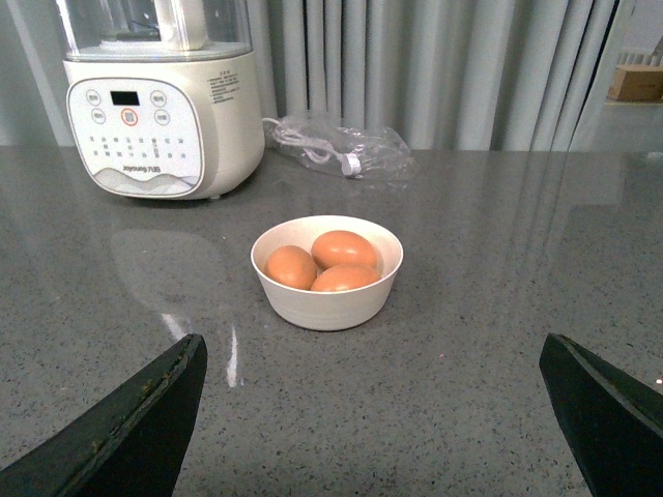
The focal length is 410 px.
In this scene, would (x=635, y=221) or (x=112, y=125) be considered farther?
(x=635, y=221)

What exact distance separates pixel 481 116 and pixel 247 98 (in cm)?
40.4

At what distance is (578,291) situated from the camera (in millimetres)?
361

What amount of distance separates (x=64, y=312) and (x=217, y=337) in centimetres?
13.7

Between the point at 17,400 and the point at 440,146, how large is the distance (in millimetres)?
687

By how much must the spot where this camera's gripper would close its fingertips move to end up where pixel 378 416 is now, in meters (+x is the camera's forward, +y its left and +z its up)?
(0.148, -0.020, -0.076)

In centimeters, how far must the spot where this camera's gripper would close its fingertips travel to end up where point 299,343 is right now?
21.1

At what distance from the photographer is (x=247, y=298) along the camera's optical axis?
352mm

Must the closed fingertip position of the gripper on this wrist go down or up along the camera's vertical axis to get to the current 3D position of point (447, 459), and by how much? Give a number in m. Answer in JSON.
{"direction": "down", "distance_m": 0.090}

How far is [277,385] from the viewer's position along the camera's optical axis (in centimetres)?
27.0

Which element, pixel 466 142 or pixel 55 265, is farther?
pixel 466 142

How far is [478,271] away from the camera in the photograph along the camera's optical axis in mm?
388

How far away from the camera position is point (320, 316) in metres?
0.298

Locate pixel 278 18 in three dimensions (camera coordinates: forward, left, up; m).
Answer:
(0.634, 0.085, 0.365)

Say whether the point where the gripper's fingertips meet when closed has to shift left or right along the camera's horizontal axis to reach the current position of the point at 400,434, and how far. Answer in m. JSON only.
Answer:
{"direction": "right", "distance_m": 0.031}

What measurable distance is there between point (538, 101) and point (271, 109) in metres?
0.443

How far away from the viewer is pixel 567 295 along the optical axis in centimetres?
35.5

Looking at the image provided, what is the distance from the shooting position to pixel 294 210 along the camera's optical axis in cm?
50.8

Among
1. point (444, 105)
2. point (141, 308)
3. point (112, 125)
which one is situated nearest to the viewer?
point (141, 308)

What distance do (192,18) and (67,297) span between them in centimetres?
30.7

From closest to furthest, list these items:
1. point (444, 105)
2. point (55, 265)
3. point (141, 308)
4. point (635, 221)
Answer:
point (141, 308), point (55, 265), point (635, 221), point (444, 105)

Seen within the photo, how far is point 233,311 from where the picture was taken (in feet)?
1.105

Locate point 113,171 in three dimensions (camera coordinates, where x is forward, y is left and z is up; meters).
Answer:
(0.476, 0.255, 0.096)

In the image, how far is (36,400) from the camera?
0.258m

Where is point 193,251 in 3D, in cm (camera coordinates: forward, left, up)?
(42.4, 14.4, 0.3)

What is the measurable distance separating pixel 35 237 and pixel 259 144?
28.8cm

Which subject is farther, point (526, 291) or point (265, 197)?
point (265, 197)
